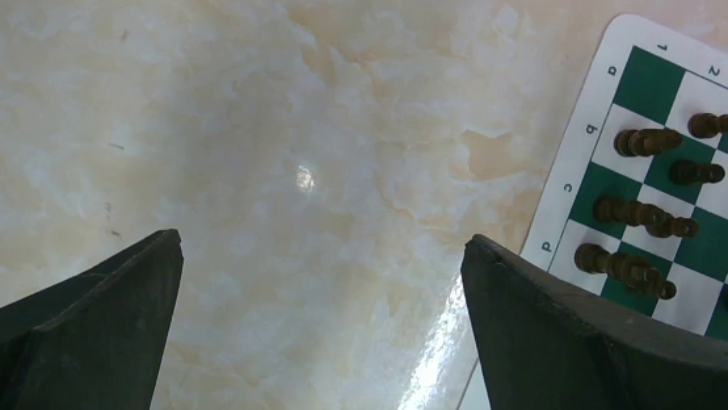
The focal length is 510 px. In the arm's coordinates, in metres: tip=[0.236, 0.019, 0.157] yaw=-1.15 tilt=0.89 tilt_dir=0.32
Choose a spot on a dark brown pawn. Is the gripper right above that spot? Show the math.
Dark brown pawn: pixel (685, 174)
Where the gripper would land: (292, 219)
Gap right in the image: about 0.231 m
Gap up in the image: about 0.024 m
Image right, in the arm's axes = (cos(yaw), sin(yaw)) = (cos(-1.15), sin(-1.15)) = (0.408, -0.913)
Image up, in the arm's axes = (-sin(yaw), cos(yaw)) = (0.913, 0.408)
Move = gap right * image right + gap up * image up = 0.231 * (0.408, -0.913) + 0.024 * (0.913, 0.408) = (0.116, -0.201) m
Goal = tip + move = (0.236, 0.019) + (0.116, -0.201) = (0.352, -0.182) m
Distance to move = sqrt(0.116^2 + (-0.201)^2) = 0.232 m
Lined up (within 0.02 m)? 0.232 >= 0.02, so no
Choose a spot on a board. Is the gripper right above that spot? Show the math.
Board: pixel (653, 76)
Where the gripper would land: (292, 219)
Gap right in the image: about 0.218 m
Gap up in the image: about 0.082 m
Image right, in the arm's axes = (cos(yaw), sin(yaw)) = (cos(-1.15), sin(-1.15)) = (0.408, -0.913)
Image up, in the arm's axes = (-sin(yaw), cos(yaw)) = (0.913, 0.408)
Move = gap right * image right + gap up * image up = 0.218 * (0.408, -0.913) + 0.082 * (0.913, 0.408) = (0.164, -0.166) m
Goal = tip + move = (0.236, 0.019) + (0.164, -0.166) = (0.400, -0.147) m
Distance to move = sqrt(0.164^2 + (-0.166)^2) = 0.233 m
Lined up (within 0.02 m)? 0.233 >= 0.02, so no
